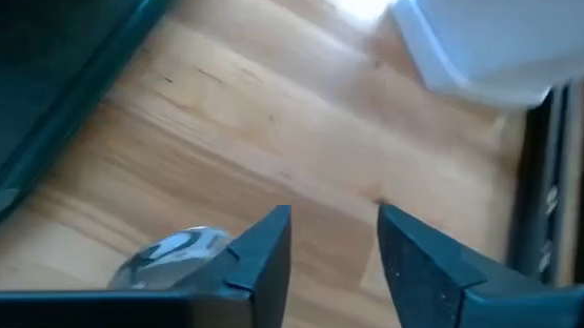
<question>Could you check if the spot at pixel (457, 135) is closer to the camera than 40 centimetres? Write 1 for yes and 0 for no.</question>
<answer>1</answer>
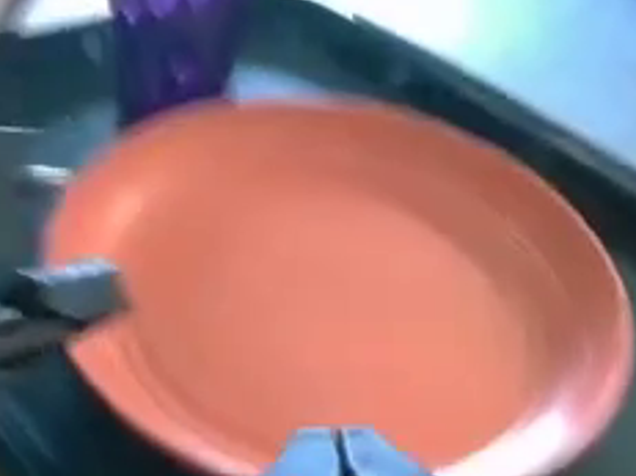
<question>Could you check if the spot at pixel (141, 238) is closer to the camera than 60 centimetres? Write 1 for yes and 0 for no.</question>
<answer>1</answer>
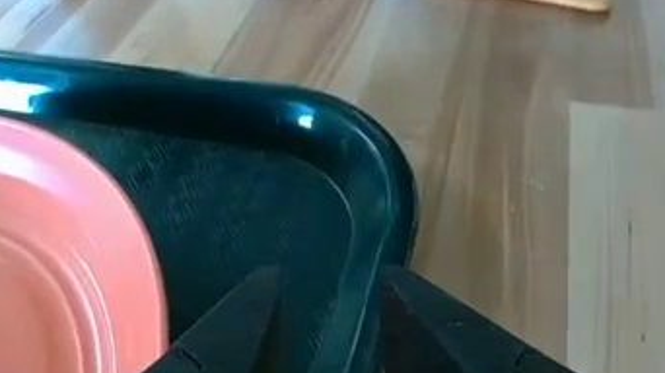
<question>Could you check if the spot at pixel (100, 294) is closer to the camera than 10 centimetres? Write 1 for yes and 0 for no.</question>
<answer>0</answer>
